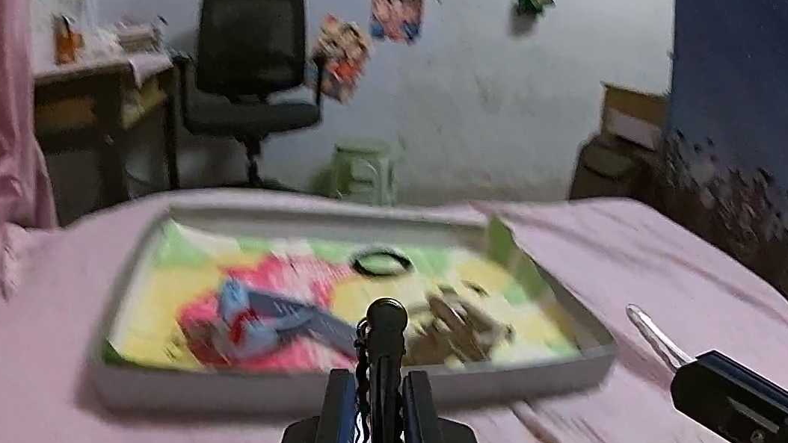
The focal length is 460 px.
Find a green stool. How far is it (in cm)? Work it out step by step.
Location: (361, 173)
Opposite edges: (332, 172), (393, 172)
Span in pixels = 393 - 332 = 61 px
Actual span ≈ 26.4 cm
Depth = focal length × actual span / span in pixels = 460 × 26.4 / 61 = 199.1 cm
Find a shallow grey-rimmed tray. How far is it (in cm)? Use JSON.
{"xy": [124, 385], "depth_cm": 20.7}
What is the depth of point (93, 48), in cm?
117.7
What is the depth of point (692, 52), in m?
1.034
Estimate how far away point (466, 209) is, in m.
0.674
